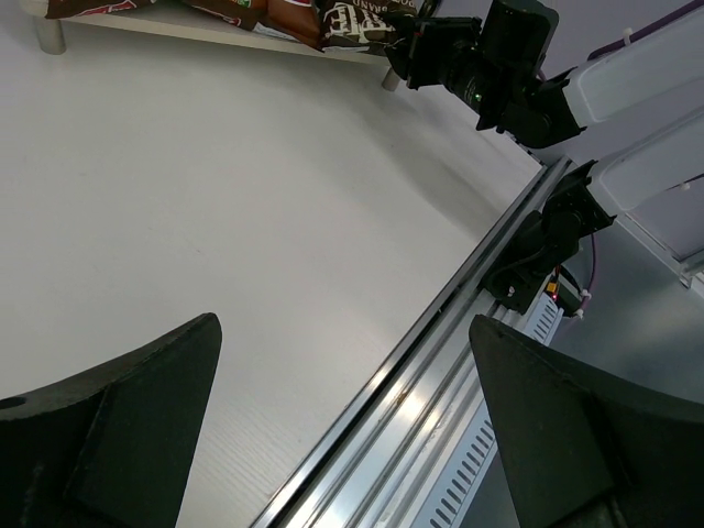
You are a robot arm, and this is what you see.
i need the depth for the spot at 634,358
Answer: 60.1 cm
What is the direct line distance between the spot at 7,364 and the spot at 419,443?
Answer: 36.1 cm
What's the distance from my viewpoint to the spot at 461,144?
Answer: 69.8 cm
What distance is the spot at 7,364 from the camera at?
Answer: 32.9 cm
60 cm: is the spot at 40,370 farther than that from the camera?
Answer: No
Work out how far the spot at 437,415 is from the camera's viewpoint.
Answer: 44.5 cm
